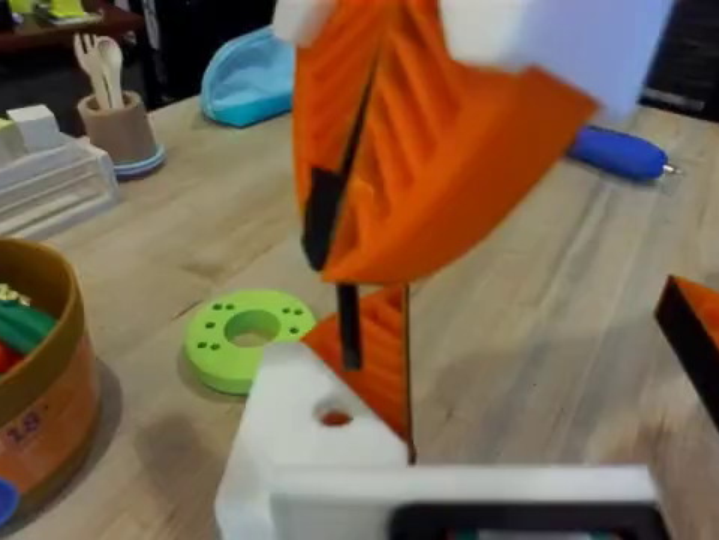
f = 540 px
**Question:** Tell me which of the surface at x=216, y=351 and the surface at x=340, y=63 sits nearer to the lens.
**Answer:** the surface at x=340, y=63

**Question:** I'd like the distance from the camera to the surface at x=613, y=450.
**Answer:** 32.9 cm

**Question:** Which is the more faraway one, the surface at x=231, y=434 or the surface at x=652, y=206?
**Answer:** the surface at x=652, y=206

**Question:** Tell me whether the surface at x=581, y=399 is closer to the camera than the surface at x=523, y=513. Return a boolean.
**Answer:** false

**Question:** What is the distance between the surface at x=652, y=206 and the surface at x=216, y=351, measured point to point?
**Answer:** 48.2 cm

